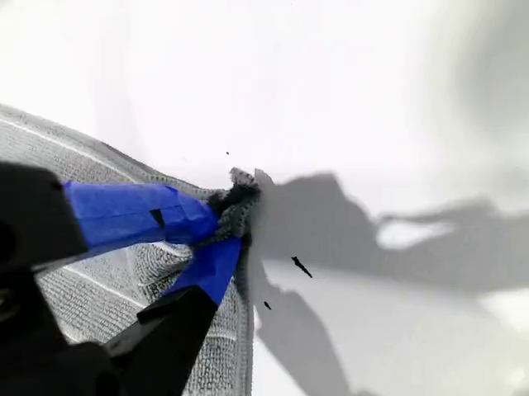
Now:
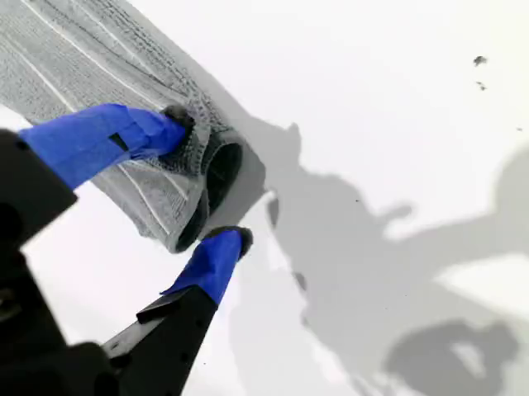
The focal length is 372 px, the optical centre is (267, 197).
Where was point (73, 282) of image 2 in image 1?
out of view
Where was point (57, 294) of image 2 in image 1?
out of view
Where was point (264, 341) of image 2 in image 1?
out of view
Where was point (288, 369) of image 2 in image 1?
out of view
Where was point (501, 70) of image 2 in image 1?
out of view
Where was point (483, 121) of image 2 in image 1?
out of view
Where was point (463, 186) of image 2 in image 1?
out of view
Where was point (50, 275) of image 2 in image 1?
out of view
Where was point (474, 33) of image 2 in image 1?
out of view
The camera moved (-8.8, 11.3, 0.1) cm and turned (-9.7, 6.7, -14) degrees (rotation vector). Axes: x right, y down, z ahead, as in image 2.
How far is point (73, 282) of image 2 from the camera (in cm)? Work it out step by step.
In image 1: out of view, so can't triangulate
Estimated depth ≈ 26.9 cm
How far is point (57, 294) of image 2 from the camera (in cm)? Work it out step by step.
In image 1: out of view, so can't triangulate
Estimated depth ≈ 28.1 cm
